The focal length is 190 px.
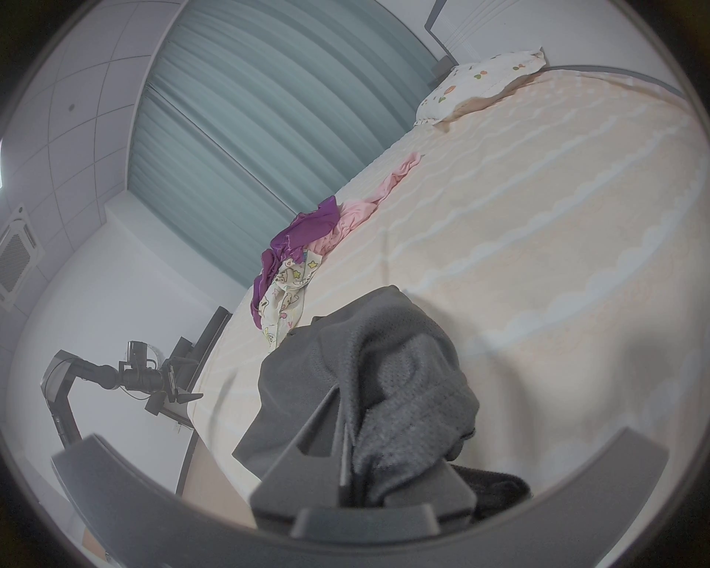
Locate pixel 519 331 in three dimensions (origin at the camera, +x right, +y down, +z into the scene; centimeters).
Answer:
(10.1, 2.8, 9.3)

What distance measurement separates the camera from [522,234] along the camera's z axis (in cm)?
12.4

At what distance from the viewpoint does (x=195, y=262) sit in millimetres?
2193

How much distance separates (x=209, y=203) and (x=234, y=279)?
3.925ft

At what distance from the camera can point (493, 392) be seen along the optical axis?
85 millimetres

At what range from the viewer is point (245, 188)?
158.6 centimetres

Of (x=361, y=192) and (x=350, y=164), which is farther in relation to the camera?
(x=350, y=164)

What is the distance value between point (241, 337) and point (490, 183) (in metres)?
0.802

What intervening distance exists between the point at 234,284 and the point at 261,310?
2686mm

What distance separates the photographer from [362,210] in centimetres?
40.9

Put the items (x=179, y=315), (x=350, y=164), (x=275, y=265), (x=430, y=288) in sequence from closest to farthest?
(x=430, y=288) < (x=275, y=265) < (x=350, y=164) < (x=179, y=315)

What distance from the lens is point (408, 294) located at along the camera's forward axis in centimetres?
18.5

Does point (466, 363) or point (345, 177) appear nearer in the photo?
point (466, 363)

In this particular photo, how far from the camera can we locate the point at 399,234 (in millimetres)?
268

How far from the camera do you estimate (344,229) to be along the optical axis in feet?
1.453

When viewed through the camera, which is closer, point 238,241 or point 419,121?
point 419,121

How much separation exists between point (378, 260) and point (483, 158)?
0.228 meters

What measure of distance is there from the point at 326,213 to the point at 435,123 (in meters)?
0.417

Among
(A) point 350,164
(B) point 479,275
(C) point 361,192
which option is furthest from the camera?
(A) point 350,164

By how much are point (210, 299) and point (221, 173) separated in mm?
1653

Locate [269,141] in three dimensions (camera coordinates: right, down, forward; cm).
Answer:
(-69.8, -117.6, 127.4)

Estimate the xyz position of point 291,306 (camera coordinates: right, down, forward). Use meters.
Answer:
(-0.124, 0.044, 0.367)

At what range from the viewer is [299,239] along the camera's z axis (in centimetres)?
43.1
